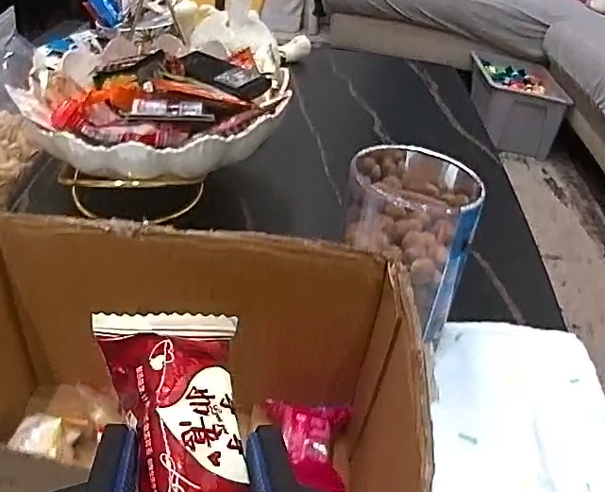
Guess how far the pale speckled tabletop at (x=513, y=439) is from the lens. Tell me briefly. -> Close to 396 millimeters.
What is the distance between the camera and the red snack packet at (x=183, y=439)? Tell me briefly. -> About 108 millimeters.
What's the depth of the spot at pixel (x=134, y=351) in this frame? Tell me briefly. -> 121 millimeters.
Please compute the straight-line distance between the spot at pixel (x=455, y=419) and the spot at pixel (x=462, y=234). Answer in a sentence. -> It comes to 135 millimeters.
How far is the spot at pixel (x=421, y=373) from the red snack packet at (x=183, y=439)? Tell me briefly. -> About 152 millimeters, straight-line.
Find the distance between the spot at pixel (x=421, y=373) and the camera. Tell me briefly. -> 240 millimeters from the camera.
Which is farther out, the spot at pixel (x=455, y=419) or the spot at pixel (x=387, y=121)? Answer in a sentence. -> The spot at pixel (x=387, y=121) is the more distant one.
